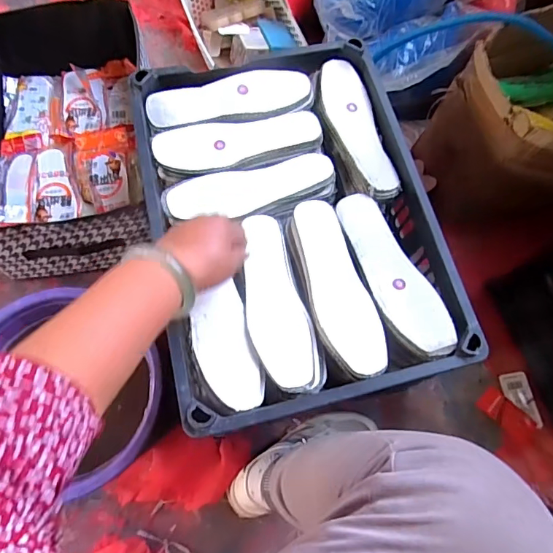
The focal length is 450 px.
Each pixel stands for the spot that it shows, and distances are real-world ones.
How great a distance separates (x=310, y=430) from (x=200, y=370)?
265 mm

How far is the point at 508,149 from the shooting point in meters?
0.673

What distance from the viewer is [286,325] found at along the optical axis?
54.1 cm

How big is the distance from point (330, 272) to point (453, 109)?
0.420 meters

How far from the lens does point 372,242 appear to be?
0.575 m

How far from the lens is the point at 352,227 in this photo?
0.585 metres

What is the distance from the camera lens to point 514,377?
2.528 feet

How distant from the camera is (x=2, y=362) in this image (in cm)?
30.0

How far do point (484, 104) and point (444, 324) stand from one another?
1.224ft

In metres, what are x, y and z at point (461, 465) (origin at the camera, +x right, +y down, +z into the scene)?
(0.129, 0.131, 0.314)

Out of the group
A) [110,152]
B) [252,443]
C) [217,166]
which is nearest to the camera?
[217,166]

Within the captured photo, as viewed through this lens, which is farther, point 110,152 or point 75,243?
point 110,152

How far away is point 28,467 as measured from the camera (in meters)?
0.270

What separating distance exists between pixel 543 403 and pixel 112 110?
94.8 cm

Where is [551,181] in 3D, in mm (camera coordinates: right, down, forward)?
(424, -147, 697)

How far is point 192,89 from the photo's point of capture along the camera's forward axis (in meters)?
0.635

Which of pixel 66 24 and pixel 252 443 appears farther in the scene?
pixel 66 24

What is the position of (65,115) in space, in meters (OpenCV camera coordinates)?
(-0.402, -0.306, 0.860)

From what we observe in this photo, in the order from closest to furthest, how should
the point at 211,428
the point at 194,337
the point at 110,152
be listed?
the point at 211,428 → the point at 194,337 → the point at 110,152

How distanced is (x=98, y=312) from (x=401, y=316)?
1.114 feet

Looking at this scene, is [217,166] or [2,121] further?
[2,121]

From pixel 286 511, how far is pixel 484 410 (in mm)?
426

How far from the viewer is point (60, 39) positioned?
0.846 m
